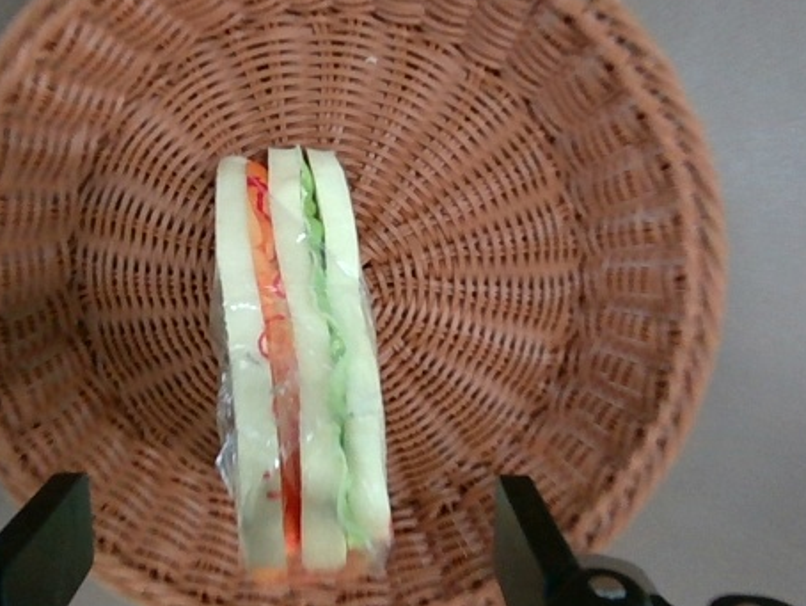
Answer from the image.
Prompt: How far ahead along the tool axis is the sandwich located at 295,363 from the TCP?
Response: 5.8 centimeters

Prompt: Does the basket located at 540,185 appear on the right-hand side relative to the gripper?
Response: yep

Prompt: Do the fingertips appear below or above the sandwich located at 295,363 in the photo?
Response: below

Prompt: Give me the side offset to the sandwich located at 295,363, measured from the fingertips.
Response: 0.5 centimeters left

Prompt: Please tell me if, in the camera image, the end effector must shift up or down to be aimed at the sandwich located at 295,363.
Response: up

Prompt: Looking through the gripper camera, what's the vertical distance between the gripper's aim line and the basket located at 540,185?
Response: 6.4 centimeters up

